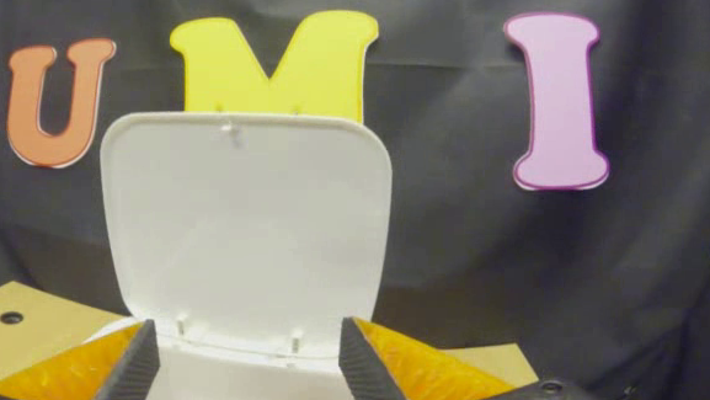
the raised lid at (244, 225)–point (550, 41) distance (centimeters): 56
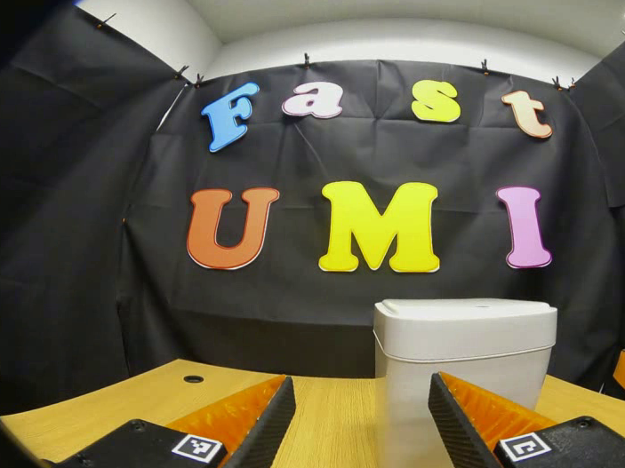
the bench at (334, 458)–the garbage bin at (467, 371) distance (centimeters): 29
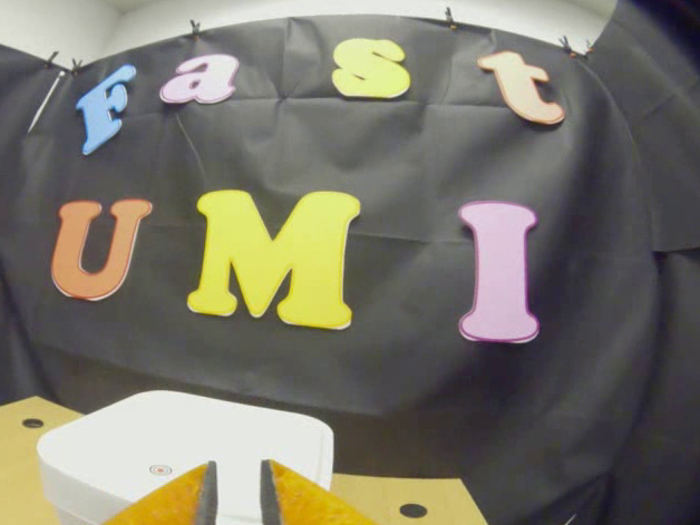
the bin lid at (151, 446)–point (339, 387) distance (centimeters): 50
